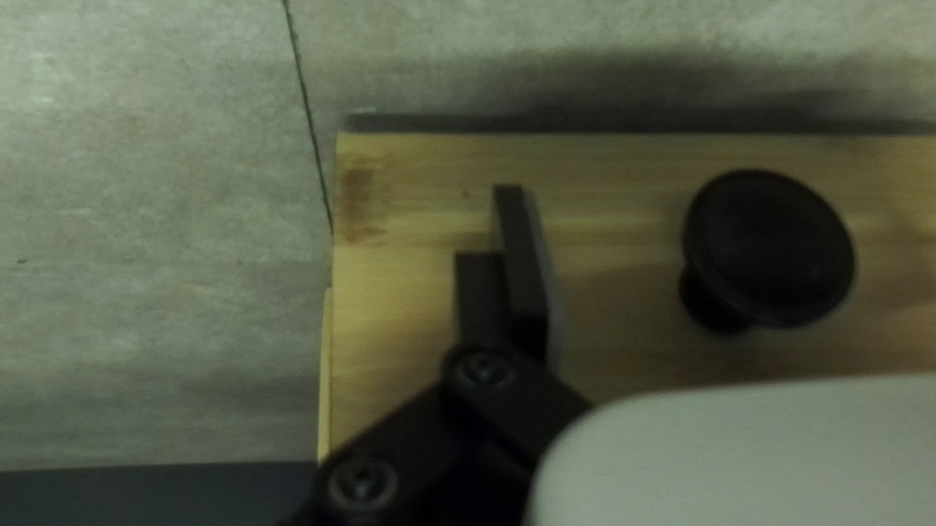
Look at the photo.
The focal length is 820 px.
gripper opening for the black knob seen at x=769, y=248 ... 3.3 centimetres
